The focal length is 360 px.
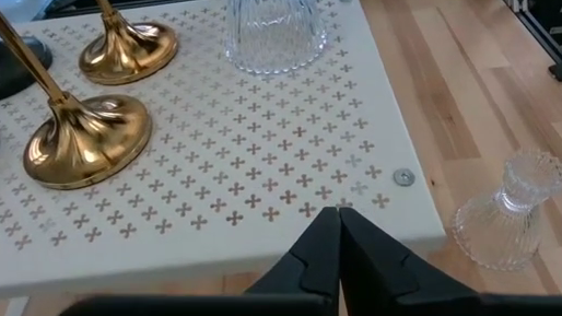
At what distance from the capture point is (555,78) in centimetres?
42.8

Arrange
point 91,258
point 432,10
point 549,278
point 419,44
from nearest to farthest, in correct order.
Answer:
point 91,258 < point 549,278 < point 419,44 < point 432,10

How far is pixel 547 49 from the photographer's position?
46.7 centimetres

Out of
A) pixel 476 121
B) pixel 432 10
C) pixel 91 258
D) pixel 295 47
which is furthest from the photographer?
pixel 432 10

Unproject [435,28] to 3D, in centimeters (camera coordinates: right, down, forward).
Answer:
(24.0, -20.1, 53.5)

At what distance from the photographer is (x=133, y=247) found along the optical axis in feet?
0.530

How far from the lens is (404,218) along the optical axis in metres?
0.150

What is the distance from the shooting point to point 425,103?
431mm

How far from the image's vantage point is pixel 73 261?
0.162 meters

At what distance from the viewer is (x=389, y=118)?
0.621 feet

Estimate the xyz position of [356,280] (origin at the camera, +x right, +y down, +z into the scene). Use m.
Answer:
(0.017, 0.028, 0.079)

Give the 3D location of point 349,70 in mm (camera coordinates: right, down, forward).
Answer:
(43, -55, 222)

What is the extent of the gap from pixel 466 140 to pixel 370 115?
9.78 inches

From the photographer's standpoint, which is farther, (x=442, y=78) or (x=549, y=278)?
(x=442, y=78)

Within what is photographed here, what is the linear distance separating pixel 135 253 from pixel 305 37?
16.4 cm

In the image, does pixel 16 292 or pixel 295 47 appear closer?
pixel 16 292

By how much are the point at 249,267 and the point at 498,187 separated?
0.297 m

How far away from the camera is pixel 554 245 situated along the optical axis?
0.292 meters

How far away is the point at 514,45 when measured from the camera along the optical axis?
484 millimetres

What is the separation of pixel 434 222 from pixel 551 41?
1.643ft

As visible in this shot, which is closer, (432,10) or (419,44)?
(419,44)
